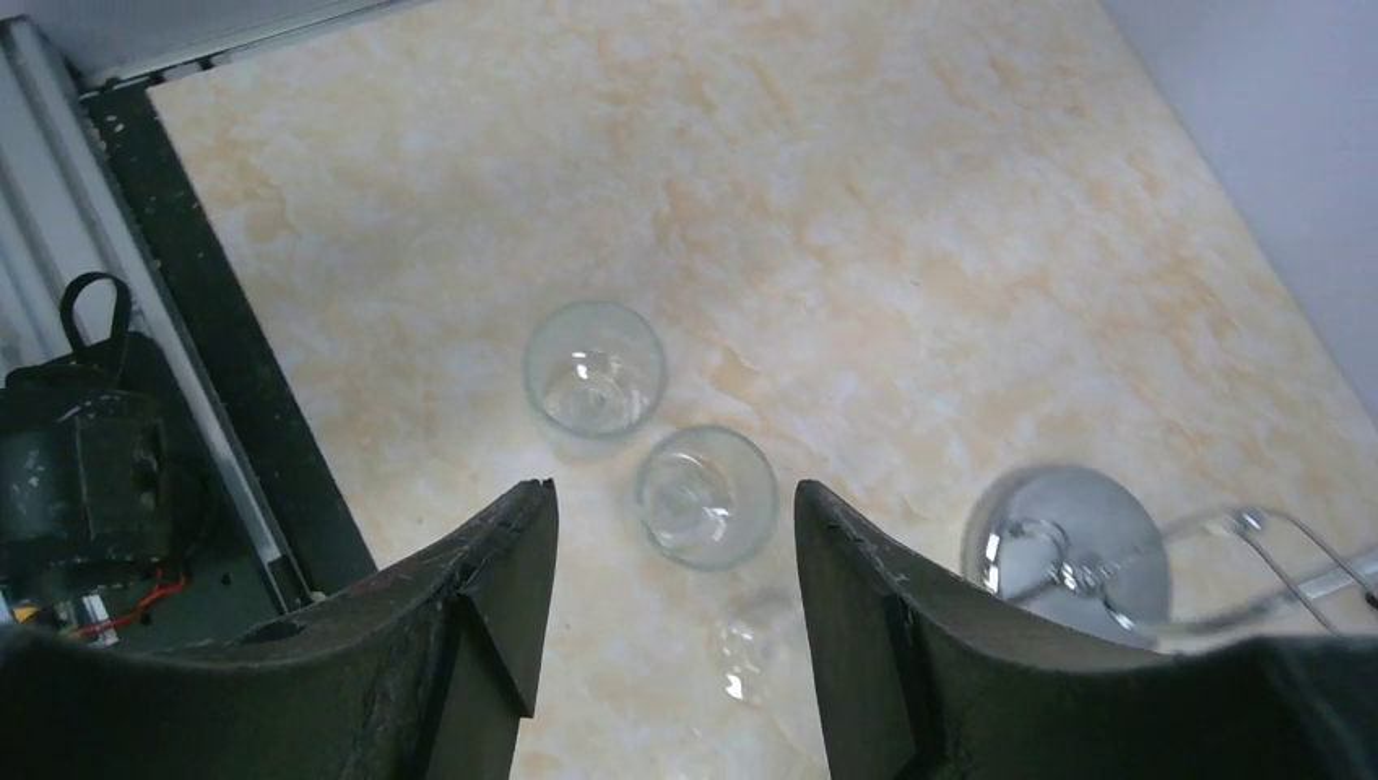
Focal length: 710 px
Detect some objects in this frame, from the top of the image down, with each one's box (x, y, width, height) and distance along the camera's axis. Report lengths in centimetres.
1. clear drinking glass: [523, 301, 143, 141]; 44.5 cm
2. clear drinking glass: [634, 426, 144, 144]; 44.2 cm
3. round metal lamp base: [962, 466, 210, 182]; 45.7 cm

